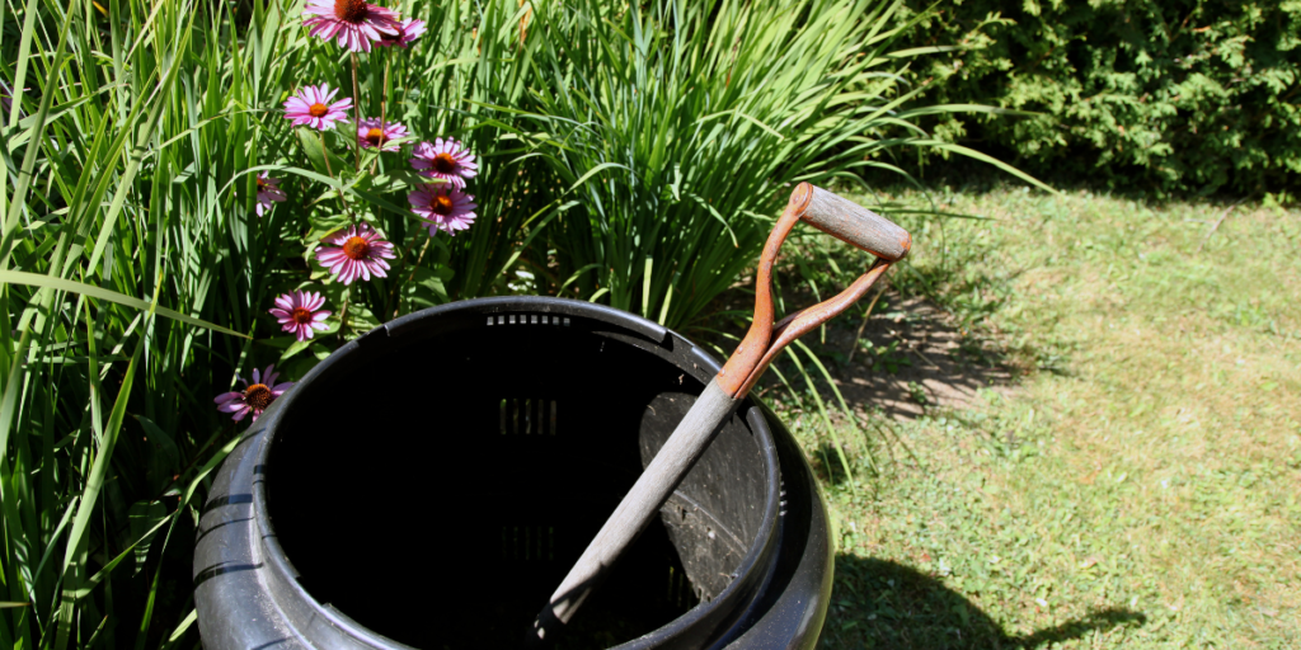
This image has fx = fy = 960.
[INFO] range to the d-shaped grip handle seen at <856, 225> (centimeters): 91
